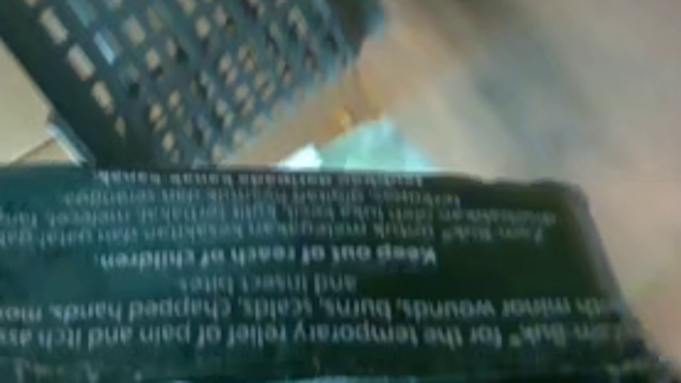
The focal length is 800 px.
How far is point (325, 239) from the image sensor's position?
0.236 ft

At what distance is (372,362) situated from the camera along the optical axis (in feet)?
0.21

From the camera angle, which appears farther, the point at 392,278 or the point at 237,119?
the point at 237,119

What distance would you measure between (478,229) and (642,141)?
0.31 metres

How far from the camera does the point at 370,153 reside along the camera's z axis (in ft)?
3.76

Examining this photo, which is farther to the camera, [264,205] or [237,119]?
[237,119]

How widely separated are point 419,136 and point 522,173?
31.8 cm

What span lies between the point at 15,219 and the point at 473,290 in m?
0.04

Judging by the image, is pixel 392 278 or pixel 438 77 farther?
pixel 438 77

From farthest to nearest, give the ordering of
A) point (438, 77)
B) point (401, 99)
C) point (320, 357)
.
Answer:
1. point (401, 99)
2. point (438, 77)
3. point (320, 357)

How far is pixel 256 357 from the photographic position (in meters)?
0.06

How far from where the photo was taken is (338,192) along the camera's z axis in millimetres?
76

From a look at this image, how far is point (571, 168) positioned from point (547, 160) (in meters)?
0.04

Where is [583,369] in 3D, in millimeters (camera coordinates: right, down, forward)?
(19, 14, 67)

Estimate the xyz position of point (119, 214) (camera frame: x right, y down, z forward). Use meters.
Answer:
(-0.020, 0.002, 0.072)

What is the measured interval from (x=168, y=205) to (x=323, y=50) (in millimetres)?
621

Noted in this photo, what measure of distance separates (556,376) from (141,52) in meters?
0.59

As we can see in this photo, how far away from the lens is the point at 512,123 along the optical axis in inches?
20.77

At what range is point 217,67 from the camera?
0.65m

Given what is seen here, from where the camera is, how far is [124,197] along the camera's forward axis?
73 mm

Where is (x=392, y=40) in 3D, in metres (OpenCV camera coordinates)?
(0.045, -0.137, 0.728)

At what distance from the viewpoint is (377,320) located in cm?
6.7

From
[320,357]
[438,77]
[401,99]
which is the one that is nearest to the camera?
[320,357]
